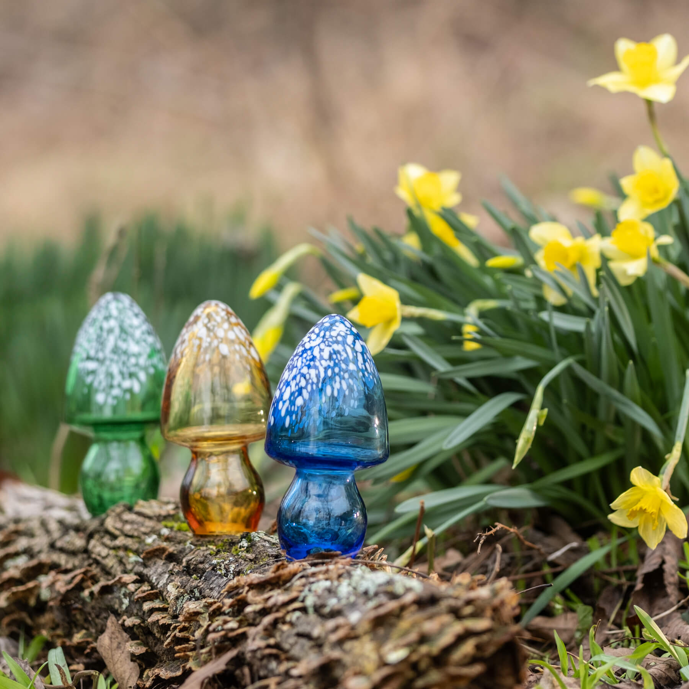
100 centimetres — is pixel (x=68, y=559) closer than that to the camera? True or false?
true
Which is nearer to us in this shot, the glass figurine at (x=327, y=438) or the green glass mushroom at (x=116, y=402)?
It looks like the glass figurine is nearer.
From where this photo was taken, how far away is the amber glass base at (x=222, y=492), in cm?
It's roughly 57.3 centimetres from the lens.
Looking at this photo, is pixel (x=326, y=574) or pixel (x=155, y=363) farther from where the picture was taken?
Pixel (x=155, y=363) lies farther out.
Please compute the straight-line distance between the amber glass base at (x=222, y=492) and the green glass mushroom at (x=116, y=402). Measure in cm.
It comes to 11.3 centimetres.
how far away is the amber glass mushroom at (x=216, y=419) from the camera in this shot
Measure in cm.
Somewhere near 56.6 centimetres.
How far apart, point to point, are the amber glass mushroom at (x=216, y=419) and the glass figurine at (x=327, y=438), in cm?
8.5 centimetres
At what distance from the camera does pixel (x=185, y=357) appear, in cm?
The depth is 57.5 centimetres.
